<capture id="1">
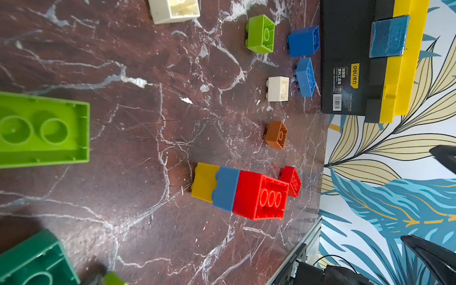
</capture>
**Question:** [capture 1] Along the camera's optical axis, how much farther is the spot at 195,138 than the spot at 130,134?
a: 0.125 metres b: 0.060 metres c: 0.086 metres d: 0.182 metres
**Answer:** b

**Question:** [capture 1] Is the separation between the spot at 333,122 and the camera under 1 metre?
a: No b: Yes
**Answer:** b

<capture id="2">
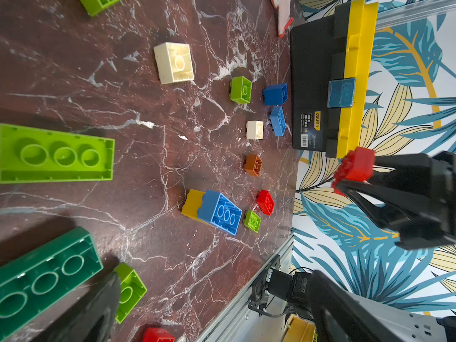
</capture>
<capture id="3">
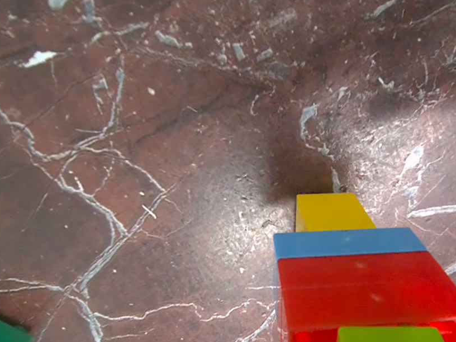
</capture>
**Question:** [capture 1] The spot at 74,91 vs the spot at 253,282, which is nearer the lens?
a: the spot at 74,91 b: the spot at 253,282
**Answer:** a

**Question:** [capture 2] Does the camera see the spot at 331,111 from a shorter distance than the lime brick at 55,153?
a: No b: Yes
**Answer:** a

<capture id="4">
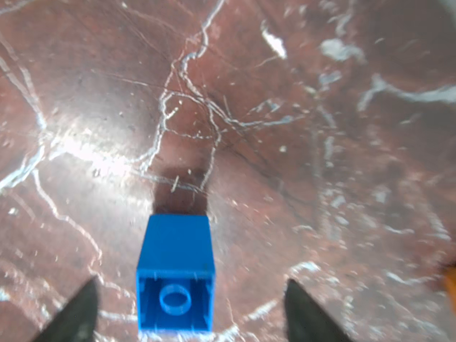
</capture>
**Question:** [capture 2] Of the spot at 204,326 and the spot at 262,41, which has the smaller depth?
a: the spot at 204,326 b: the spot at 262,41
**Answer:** a

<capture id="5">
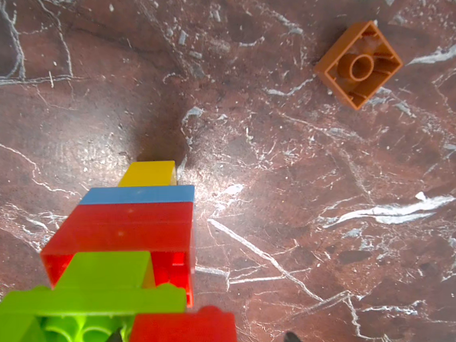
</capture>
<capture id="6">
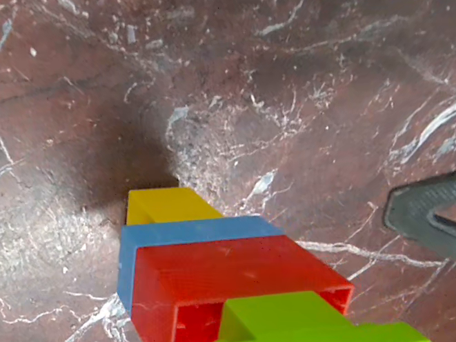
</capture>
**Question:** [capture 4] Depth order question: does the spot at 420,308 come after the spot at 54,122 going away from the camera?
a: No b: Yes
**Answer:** b

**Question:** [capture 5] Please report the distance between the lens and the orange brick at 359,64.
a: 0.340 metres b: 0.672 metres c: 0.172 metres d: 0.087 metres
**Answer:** c

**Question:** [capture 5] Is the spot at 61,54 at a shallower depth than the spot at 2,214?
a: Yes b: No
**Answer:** a

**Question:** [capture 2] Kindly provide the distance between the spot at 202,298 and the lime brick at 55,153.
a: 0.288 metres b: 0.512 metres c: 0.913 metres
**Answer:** a

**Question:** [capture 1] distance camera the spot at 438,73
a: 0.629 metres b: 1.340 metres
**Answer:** a

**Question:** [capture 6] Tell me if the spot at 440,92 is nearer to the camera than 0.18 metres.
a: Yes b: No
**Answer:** b

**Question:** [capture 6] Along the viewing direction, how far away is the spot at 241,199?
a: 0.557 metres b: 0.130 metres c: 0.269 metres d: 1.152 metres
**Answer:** c

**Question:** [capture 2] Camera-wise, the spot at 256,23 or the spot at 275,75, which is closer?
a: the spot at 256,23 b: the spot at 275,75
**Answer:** a

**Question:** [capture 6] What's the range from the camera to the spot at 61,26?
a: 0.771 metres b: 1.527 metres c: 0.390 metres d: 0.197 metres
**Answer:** d

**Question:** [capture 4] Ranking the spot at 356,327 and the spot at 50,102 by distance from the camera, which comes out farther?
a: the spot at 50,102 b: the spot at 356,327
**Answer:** b

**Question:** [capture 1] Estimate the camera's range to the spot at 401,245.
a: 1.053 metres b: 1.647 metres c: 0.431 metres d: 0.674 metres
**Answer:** d

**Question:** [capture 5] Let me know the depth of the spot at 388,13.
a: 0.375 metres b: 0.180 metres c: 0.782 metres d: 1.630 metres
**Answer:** b

